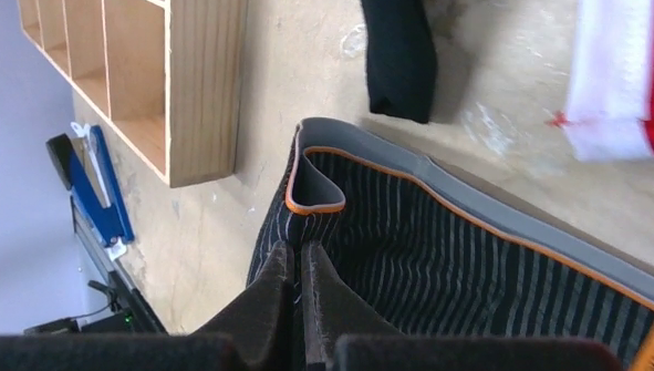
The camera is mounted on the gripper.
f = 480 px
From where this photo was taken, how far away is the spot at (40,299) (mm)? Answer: 813 mm
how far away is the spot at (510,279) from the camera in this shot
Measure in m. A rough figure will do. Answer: 0.19 m
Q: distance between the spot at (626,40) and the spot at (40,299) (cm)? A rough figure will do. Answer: 93 cm
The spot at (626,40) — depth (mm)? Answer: 137 mm
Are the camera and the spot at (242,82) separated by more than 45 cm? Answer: no
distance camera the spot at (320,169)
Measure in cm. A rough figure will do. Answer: 21 cm
